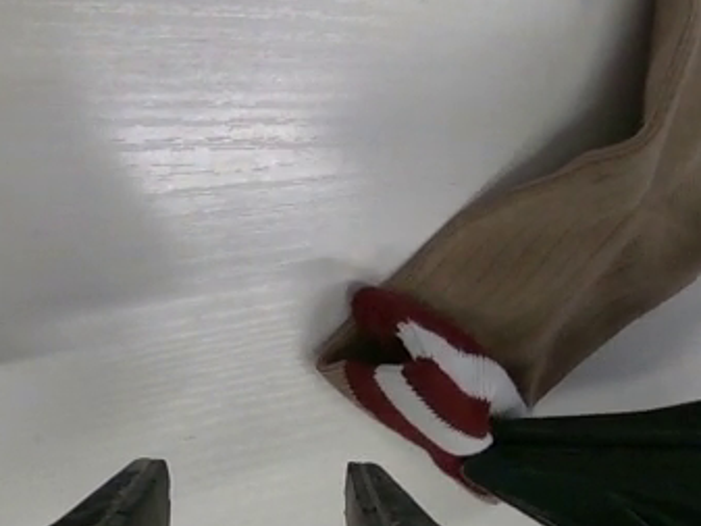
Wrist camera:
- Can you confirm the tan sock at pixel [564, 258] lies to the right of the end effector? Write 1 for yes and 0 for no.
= 1
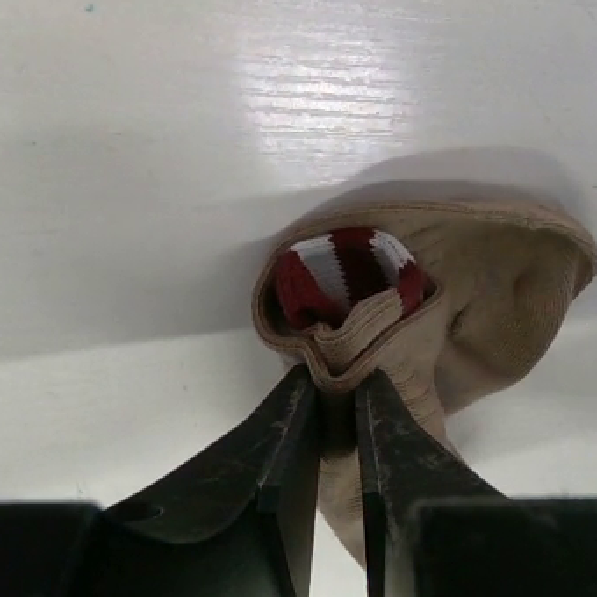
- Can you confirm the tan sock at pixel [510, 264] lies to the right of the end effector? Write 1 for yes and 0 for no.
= 1
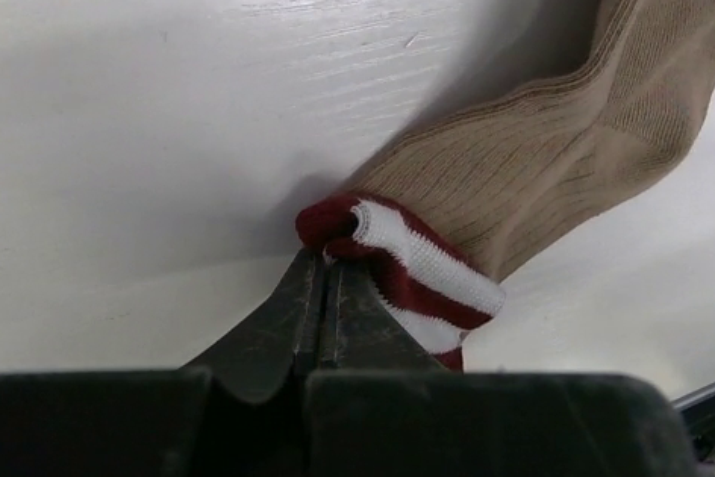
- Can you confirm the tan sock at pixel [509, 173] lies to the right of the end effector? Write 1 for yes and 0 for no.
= 1
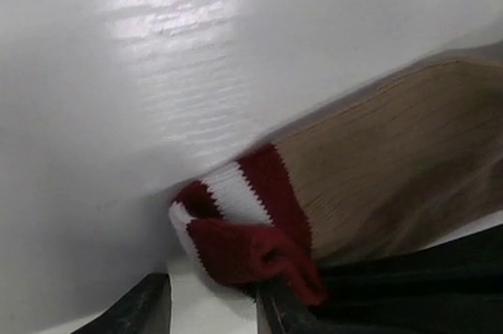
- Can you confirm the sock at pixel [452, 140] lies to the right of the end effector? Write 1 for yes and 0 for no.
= 1
